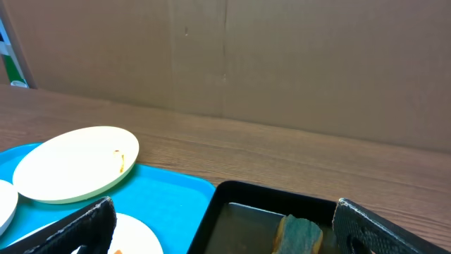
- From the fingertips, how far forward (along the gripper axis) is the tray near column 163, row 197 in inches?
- 8.0 inches
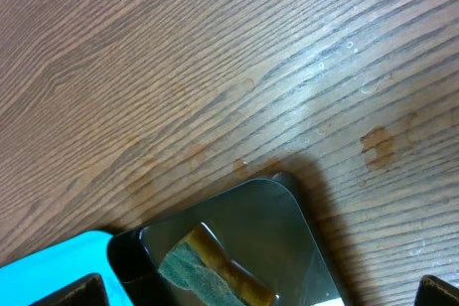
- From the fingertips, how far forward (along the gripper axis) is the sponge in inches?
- 5.4 inches
